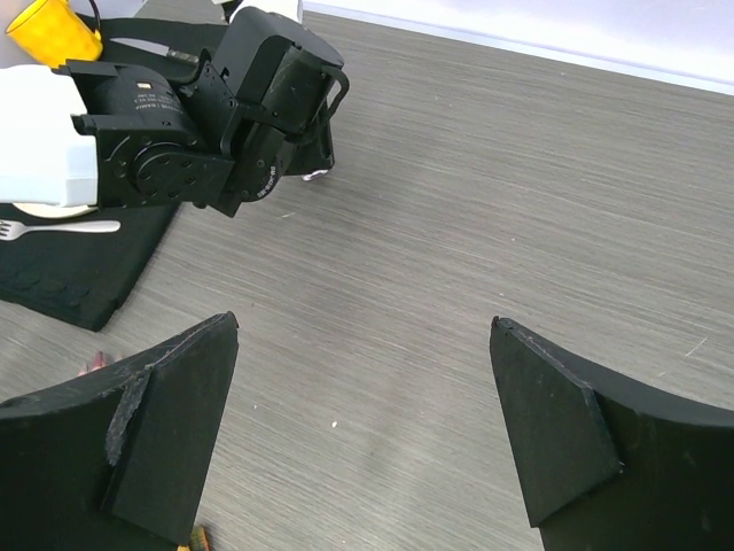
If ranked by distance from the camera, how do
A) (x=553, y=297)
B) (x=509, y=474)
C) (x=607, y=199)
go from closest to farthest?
1. (x=509, y=474)
2. (x=553, y=297)
3. (x=607, y=199)

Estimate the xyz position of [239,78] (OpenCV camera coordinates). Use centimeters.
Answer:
(-7.8, -11.7, 26.7)

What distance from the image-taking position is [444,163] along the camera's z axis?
1.707 feet

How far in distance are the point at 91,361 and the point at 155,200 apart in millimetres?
300

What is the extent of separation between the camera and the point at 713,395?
0.39 metres

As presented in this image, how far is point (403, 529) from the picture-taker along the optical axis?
0.38 m

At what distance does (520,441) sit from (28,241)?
627mm

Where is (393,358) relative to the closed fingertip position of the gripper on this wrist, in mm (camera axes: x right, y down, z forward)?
(27, 63, 287)

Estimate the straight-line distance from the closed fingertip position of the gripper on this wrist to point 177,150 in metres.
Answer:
0.18

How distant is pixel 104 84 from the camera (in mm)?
257

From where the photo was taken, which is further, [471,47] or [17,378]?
[471,47]

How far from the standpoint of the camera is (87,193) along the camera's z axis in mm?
245

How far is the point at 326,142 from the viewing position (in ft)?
1.37

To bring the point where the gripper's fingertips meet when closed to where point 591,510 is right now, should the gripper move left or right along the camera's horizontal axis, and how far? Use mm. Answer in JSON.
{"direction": "right", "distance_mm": 44}

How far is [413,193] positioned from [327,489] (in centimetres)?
31.7

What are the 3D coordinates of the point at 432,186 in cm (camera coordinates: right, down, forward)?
(7.3, -10.0, 51.0)

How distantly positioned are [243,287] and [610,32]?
0.54 meters

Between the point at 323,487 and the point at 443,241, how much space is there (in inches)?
10.51

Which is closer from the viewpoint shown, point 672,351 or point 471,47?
point 672,351

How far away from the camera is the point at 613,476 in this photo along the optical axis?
75 mm

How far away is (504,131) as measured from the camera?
528 mm

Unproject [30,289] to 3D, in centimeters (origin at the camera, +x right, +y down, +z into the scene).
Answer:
(-38.8, 1.7, 51.0)

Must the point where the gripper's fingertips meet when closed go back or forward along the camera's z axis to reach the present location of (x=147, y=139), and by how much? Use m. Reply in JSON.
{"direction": "forward", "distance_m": 0.096}

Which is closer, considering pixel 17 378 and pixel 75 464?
pixel 75 464

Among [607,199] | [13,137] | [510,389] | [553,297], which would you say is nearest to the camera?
[510,389]

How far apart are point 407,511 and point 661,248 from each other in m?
0.35

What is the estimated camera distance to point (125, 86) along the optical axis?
259mm
